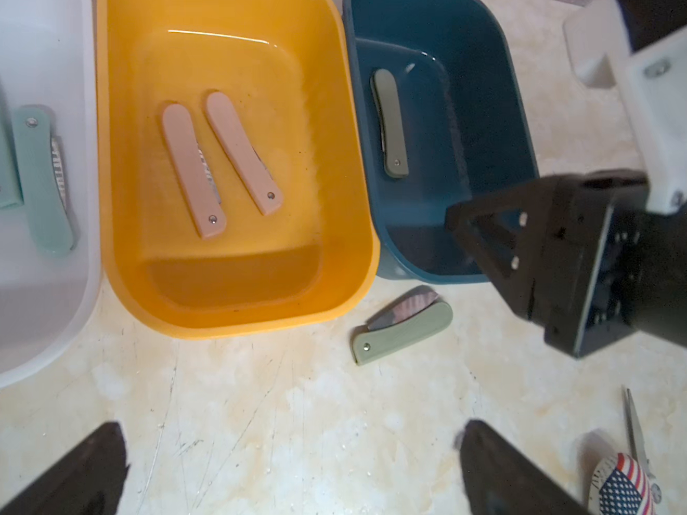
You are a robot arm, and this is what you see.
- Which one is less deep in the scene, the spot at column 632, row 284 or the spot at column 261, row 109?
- the spot at column 632, row 284
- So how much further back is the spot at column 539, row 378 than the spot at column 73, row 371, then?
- approx. 0.166 m
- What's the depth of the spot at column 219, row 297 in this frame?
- approx. 0.242 m
